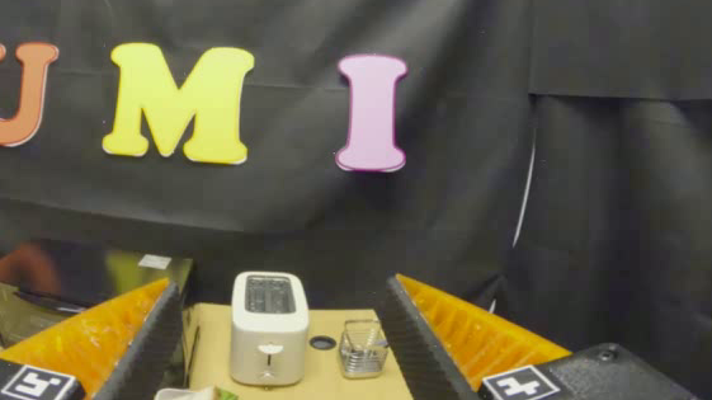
| the oven at <59, 286> range from camera | 50.0 cm |
| point <443, 36> range from camera | 94.2 cm |
| point <335, 329> range from camera | 86.7 cm |
